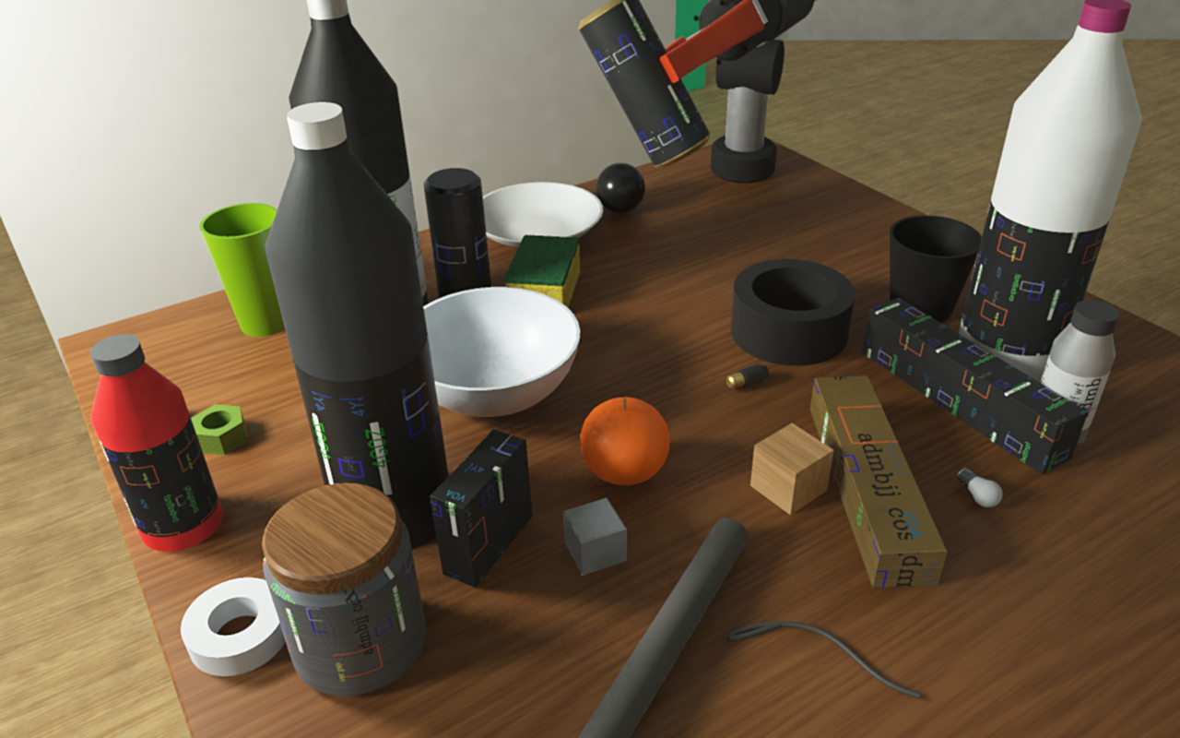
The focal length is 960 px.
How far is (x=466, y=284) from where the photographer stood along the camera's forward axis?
919 mm

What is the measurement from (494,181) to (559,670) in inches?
34.42

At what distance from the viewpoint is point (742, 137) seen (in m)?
1.146

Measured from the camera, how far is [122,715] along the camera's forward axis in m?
1.312

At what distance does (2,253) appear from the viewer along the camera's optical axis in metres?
2.391

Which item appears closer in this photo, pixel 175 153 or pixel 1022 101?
pixel 1022 101

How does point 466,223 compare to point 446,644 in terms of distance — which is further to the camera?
point 466,223

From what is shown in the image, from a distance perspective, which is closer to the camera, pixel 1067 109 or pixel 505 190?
pixel 1067 109

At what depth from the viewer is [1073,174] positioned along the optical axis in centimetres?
70.1

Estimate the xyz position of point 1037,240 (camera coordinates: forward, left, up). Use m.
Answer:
(0.738, -0.344, 0.099)

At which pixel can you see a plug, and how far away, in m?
[748,376], 0.826 m

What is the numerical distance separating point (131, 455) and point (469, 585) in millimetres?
242

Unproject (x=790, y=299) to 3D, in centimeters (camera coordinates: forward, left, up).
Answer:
(92.6, -19.4, 6.7)

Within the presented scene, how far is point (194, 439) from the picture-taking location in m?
0.674

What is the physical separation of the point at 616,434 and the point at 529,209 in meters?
0.476

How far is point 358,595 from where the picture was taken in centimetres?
54.2

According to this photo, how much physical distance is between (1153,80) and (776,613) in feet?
10.722

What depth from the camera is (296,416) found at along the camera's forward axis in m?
0.818
